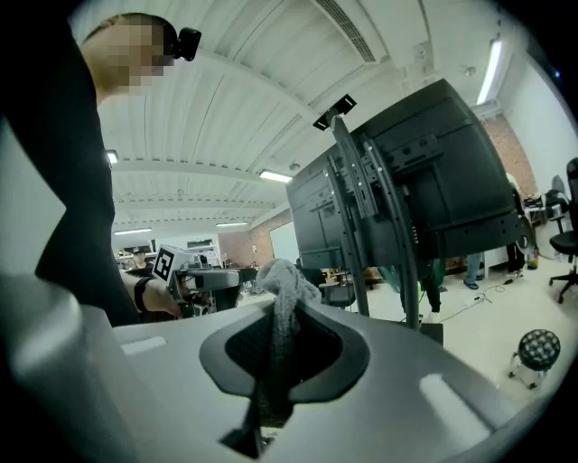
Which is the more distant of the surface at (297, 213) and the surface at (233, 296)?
The surface at (297, 213).
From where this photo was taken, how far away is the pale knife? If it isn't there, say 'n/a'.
n/a
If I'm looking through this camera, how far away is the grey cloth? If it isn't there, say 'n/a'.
97mm.
